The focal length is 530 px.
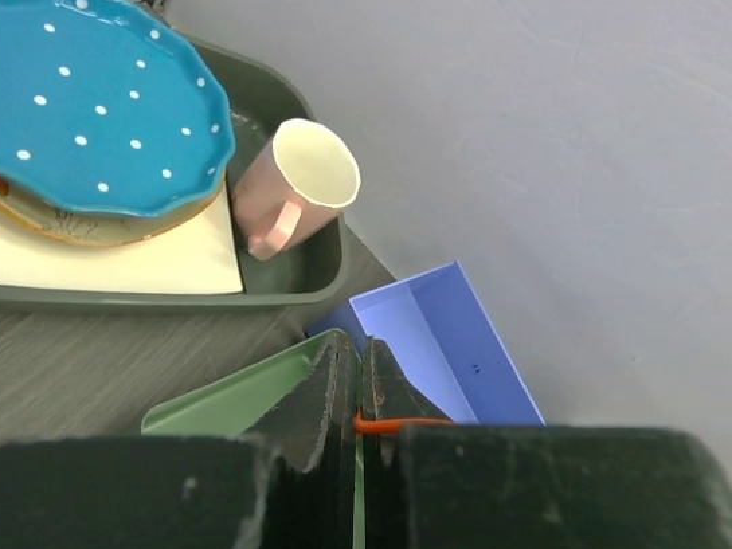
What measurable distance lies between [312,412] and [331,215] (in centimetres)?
34.6

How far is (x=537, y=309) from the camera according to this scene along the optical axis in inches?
23.83

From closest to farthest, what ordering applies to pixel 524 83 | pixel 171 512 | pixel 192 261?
1. pixel 171 512
2. pixel 192 261
3. pixel 524 83

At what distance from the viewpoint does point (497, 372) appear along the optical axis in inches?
21.43

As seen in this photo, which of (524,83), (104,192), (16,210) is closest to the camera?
(16,210)

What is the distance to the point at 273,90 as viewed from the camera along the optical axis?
52.3cm

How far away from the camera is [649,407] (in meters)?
0.616

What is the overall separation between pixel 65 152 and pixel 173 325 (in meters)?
0.144

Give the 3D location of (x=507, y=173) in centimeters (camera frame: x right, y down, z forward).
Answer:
(14.2, -10.1, 53.2)

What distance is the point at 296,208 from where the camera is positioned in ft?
1.310

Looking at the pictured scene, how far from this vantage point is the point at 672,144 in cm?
45.3

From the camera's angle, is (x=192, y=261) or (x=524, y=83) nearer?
(x=192, y=261)

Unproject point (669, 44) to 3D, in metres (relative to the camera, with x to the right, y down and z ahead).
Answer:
(0.241, -0.182, 0.415)

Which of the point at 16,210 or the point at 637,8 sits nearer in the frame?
the point at 16,210

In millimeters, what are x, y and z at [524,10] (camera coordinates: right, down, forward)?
(134, -224, 445)

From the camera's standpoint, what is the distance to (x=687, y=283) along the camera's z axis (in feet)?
1.685

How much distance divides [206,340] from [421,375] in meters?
0.231

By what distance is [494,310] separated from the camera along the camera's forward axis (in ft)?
2.074

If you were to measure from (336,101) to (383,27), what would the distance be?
0.311 ft

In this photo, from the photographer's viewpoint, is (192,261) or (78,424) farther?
(192,261)

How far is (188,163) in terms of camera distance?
402mm

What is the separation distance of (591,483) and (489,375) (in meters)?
0.540

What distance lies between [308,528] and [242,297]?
1.129 feet
